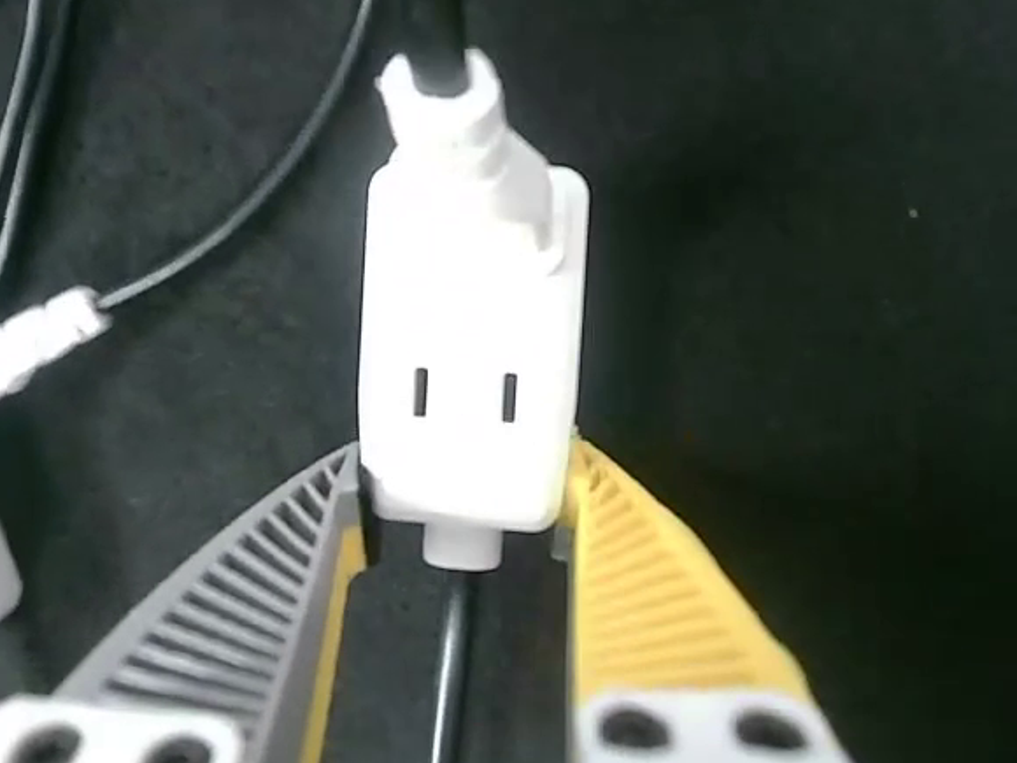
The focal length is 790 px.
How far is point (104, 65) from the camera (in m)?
0.152
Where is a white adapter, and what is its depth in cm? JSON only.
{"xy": [504, 288], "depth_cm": 11.3}
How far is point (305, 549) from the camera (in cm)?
10.2
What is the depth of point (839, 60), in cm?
12.8
